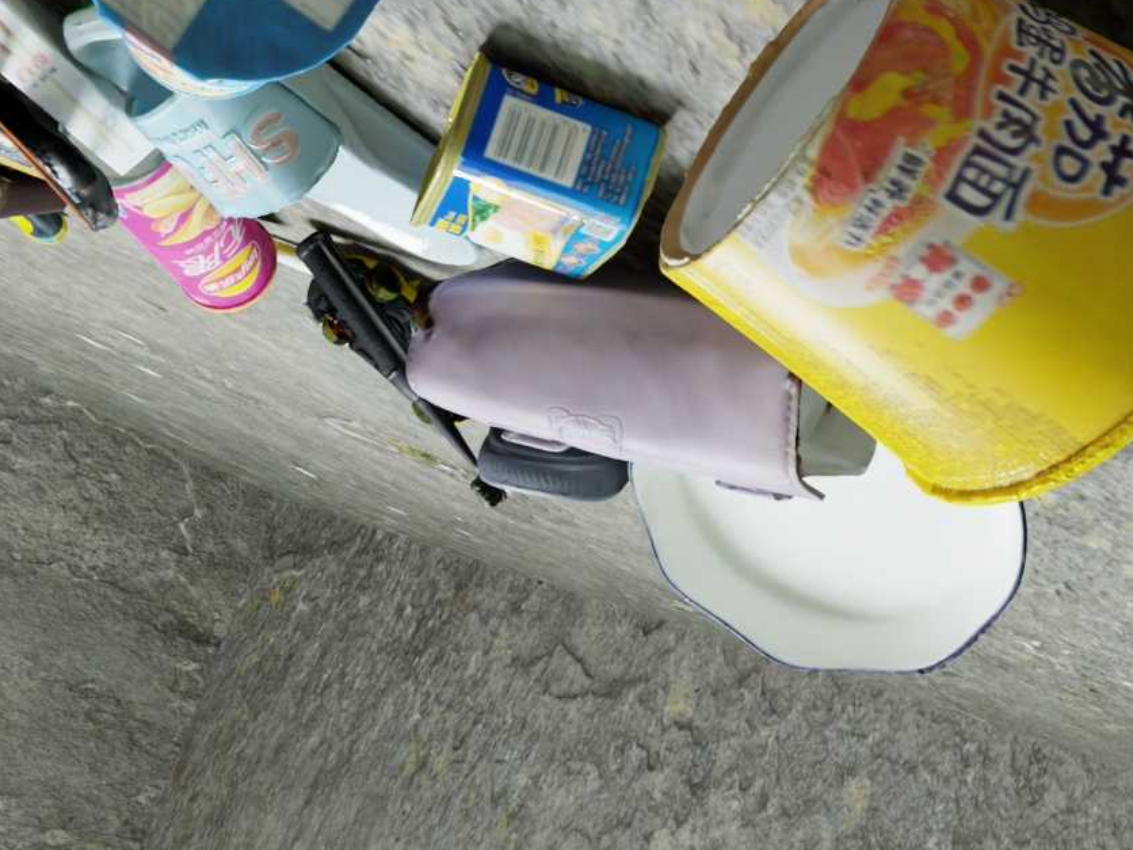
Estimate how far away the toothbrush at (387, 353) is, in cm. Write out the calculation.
Edges: (309, 288), (506, 493)
True span across the view ≈ 18.3 cm
Span in the image = √((506 - 309)² + (493 - 288)²) = 284 px
Focal length ≈ 1240 px
Depth = focal length × true span / span in the image = 1240 × 18.3 / 284 = 79.9 cm
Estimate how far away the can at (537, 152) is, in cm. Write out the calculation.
Edges: (441, 137), (640, 214)
True span across the view ≈ 9.1 cm
Span in the image = √((640 - 441)² + (214 - 137)²) = 213 px
Depth = focal length × true span / span in the image = 1240 × 9.1 / 213 = 53.0 cm
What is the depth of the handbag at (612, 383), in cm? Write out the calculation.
Edges: (413, 339), (873, 449)
True span across the view ≈ 22.8 cm
Span in the image = √((873 - 413)² + (449 - 339)²) = 473 px
Depth = focal length × true span / span in the image = 1240 × 22.8 / 473 = 59.8 cm
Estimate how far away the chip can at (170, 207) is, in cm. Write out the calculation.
Edges: (66, 125), (238, 311)
True span across the view ≈ 15.3 cm
Span in the image = √((238 - 66)² + (311 - 125)²) = 253 px
Depth = focal length × true span / span in the image = 1240 × 15.3 / 253 = 75.0 cm
